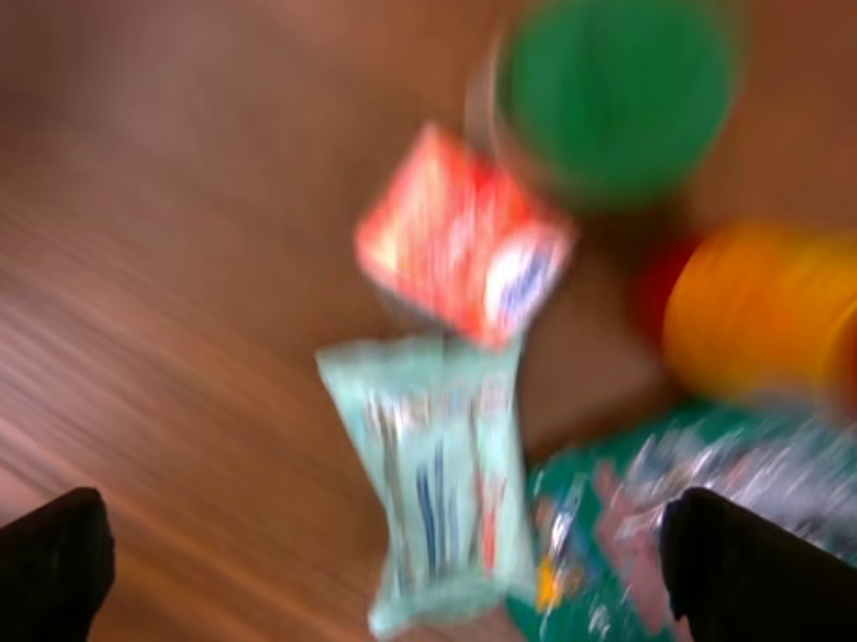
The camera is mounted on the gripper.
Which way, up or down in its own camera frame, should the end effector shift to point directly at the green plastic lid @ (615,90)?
Up.
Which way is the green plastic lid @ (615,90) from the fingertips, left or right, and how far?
Right: 6.2cm.
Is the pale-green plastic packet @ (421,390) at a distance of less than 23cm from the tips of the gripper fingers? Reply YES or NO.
YES.
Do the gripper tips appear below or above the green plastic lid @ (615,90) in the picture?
Below.
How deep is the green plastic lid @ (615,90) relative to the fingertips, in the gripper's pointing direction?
10.7cm.
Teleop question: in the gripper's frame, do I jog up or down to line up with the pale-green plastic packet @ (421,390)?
Down.
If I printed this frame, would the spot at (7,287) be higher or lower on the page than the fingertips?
Higher.
